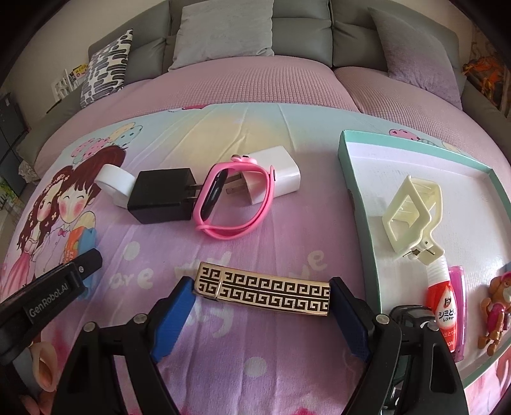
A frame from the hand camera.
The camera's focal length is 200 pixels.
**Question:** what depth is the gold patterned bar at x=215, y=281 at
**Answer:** 10.8 cm.

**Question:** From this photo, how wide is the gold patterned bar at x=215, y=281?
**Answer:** 1.9 cm.

